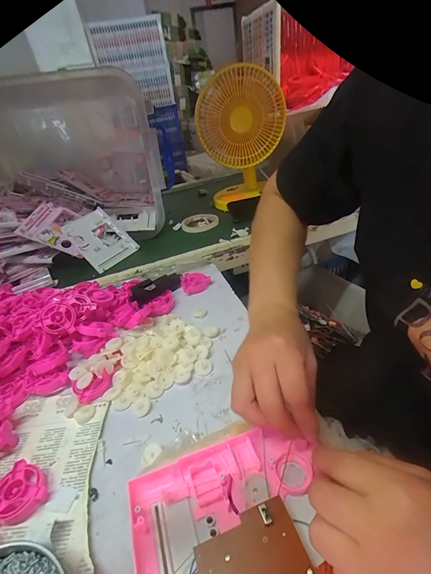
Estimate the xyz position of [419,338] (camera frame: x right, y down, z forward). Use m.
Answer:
(0.147, 0.037, 0.211)

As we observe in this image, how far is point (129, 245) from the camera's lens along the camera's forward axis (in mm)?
706

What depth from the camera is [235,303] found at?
1.585 feet

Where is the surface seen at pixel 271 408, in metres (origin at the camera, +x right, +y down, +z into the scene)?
(0.046, 0.101, 0.243)

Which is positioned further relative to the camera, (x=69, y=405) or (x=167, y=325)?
(x=167, y=325)

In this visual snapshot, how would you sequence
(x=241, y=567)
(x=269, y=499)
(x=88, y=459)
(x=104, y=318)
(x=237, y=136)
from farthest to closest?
1. (x=237, y=136)
2. (x=104, y=318)
3. (x=88, y=459)
4. (x=269, y=499)
5. (x=241, y=567)

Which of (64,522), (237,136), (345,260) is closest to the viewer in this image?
(64,522)

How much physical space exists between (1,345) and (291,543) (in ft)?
1.380

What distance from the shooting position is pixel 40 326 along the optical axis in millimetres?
429

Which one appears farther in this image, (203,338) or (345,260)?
(345,260)

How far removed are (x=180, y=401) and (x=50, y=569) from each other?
17.3 centimetres

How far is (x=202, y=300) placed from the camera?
515 millimetres

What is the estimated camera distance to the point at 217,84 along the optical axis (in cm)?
66.0

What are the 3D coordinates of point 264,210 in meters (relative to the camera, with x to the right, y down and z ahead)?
(0.071, -0.111, 0.423)

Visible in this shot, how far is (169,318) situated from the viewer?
476mm

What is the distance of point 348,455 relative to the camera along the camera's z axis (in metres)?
0.200

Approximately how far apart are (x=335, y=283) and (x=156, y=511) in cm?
87.2

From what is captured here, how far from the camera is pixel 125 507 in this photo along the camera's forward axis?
0.272 metres

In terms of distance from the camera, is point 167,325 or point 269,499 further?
point 167,325

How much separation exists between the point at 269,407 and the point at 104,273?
19.56 inches

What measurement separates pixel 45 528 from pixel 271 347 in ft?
0.860

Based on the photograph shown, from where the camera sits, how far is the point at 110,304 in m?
0.499

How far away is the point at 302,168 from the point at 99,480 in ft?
1.407
